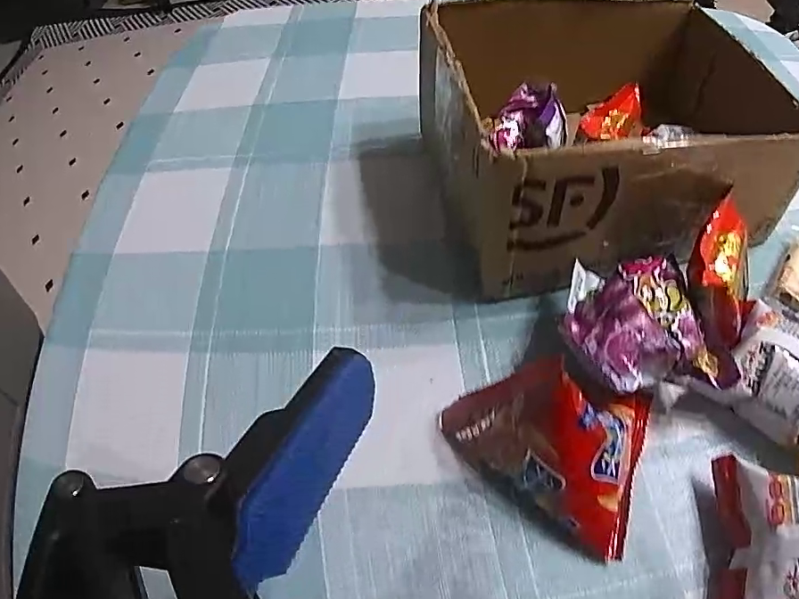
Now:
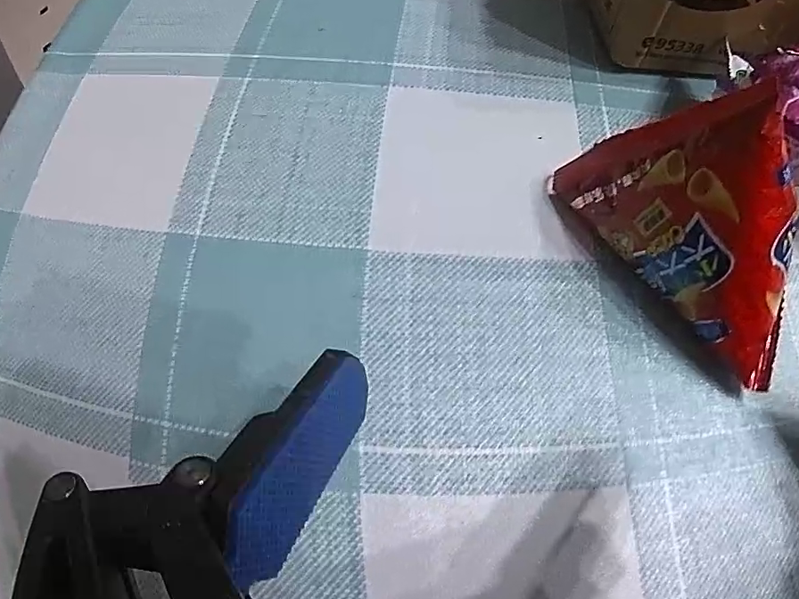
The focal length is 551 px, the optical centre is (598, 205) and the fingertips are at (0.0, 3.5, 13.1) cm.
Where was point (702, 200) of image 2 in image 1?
[530, 443]
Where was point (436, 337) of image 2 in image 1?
[371, 542]
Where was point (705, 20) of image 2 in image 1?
[551, 254]
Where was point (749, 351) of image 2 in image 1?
[600, 535]
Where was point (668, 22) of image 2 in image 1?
[518, 264]
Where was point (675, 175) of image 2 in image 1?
[509, 426]
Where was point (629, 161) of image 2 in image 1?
[482, 410]
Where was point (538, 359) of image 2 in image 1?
[443, 553]
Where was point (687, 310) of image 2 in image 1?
[547, 511]
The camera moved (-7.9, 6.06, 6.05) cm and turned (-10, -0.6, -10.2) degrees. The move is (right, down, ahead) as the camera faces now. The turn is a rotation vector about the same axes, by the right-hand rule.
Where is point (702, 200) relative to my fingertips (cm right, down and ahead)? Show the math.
Match in image 1: (530, 443)
Lens distortion: large, but it has little effect on this depth
Without the rotation = (530, 443) rotated by (10, 0.6, 10.2) degrees = (509, 322)
Shift in x = 509 - 702 = -193 px
Pixels from centre = 509 - 598 = -89 px
Depth = (focal length · move right - pixels from centre · move ahead) / shift = (551 · (-7.9) - (-89) · 6.05) / (-193) = (-4352.9 - (-538.45)) / (-193) = -3814.45 / (-193) = 19.8 cm
Right of the camera = (x - centre x) · depth / focal length = (702 - 598) · 19.8 / 551 = 3.7 cm
Down from the camera = (y - centre y) · depth / focal length = (200 - 205) · 19.8 / 551 = -0.2 cm
From the fingertips = (right, down, depth) - fingertips = (3.7, -0.2, 19.8) - (0.0, 3.5, 13.1) = (3.7, -3.7, 6.7) cm
Would closing now pinch that exact spot? no
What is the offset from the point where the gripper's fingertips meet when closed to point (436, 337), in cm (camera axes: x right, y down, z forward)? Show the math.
Match in image 1: (371, 542)
Lens distortion: too large to triangulate
Estimated depth ≈ 18.6 cm
Right of the camera ≈ -5.7 cm
Down from the camera ≈ 4.7 cm
From the fingertips = (right, down, depth) - fingertips = (-5.7, 4.7, 18.6) - (0.0, 3.5, 13.1) = (-5.7, 1.2, 5.5) cm
Would closing now pinch that exact spot? no
